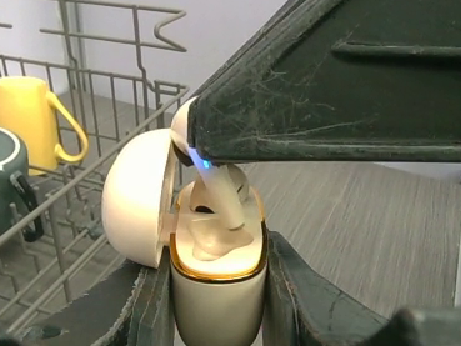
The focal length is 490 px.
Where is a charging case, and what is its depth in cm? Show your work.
Pixel: (219, 294)
Opposite edges: (128, 144), (260, 321)
Size in the image = sqrt((260 - 128)**2 + (321 - 144)**2) = 221 px
Physical size ~ 5.2 cm
Depth = focal length * physical size / size in the image = 490 * 5.2 / 221 = 11.5 cm
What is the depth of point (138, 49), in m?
0.499
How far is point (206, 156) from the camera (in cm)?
10.3
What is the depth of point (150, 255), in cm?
10.6
